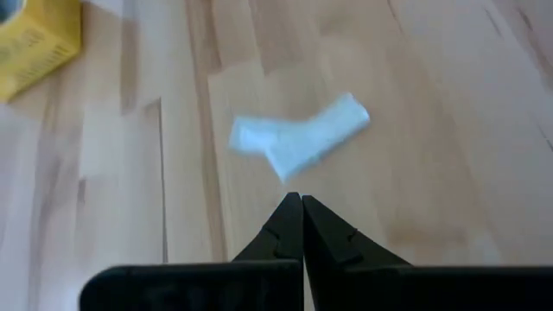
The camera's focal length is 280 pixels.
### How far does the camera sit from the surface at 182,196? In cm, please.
18.5 centimetres from the camera.

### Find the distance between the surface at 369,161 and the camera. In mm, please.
The surface at 369,161 sits about 148 millimetres away.

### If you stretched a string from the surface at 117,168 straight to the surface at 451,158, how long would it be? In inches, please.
Looks like 8.8 inches.

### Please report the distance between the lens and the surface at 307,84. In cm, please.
Close to 17.5 centimetres.

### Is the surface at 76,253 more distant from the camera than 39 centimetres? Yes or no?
no

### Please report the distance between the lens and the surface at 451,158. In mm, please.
Depth: 134 millimetres.

